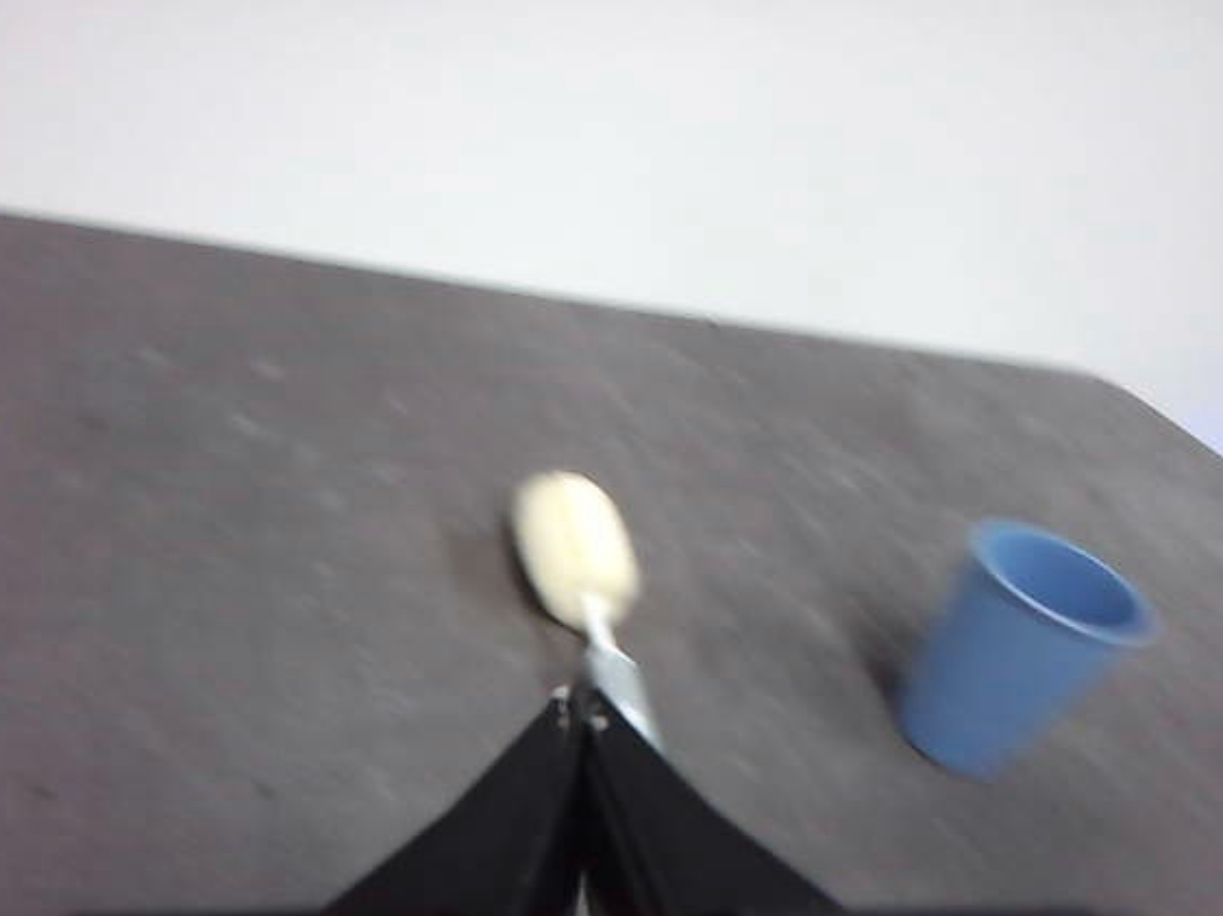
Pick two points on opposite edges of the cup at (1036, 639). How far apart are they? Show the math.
True size ≈ 12.4 cm
Opposite edges: (973, 775), (1079, 548)
Size in pixels = √((1079 - 973)² + (775 - 548)²) = 251 px
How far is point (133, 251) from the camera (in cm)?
69.9
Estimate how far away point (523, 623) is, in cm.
49.1
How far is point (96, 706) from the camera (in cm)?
37.6
